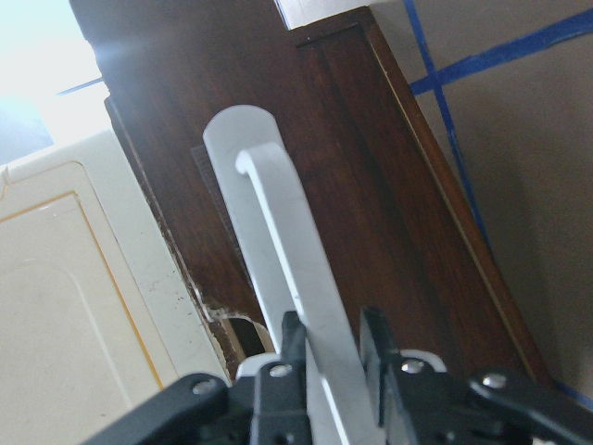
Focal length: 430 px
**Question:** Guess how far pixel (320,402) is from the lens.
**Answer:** approximately 15.1 cm

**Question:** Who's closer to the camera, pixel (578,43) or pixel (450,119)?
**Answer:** pixel (578,43)

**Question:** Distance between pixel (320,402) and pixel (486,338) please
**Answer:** approximately 20.3 cm

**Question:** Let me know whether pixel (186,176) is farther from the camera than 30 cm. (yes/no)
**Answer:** no

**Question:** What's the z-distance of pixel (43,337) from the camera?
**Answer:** approximately 27.1 cm

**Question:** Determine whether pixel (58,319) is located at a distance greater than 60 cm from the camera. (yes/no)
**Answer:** no

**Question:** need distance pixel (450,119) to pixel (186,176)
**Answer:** approximately 19.7 cm

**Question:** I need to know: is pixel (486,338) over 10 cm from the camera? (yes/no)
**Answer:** yes

